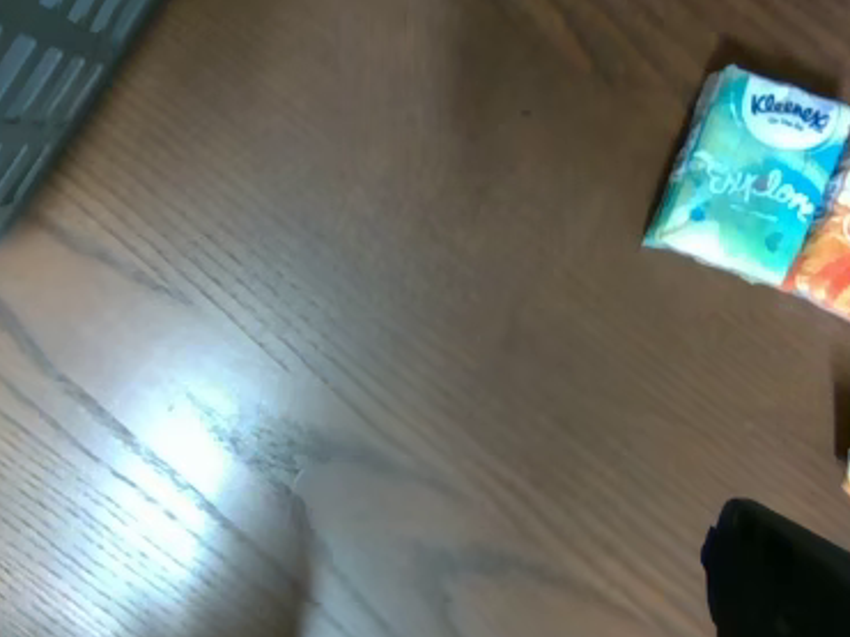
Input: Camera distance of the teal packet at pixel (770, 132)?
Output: 28.1 centimetres
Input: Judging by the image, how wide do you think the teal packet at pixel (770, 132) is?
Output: 5.4 centimetres
